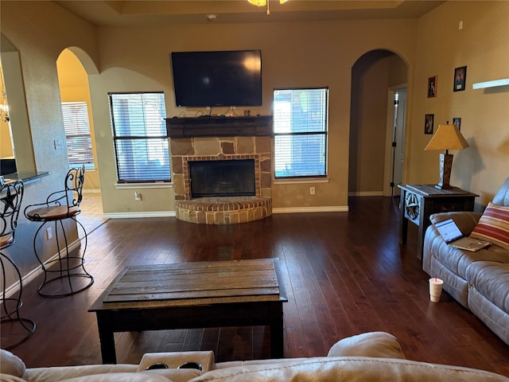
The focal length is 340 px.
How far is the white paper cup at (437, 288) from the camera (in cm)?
272.3
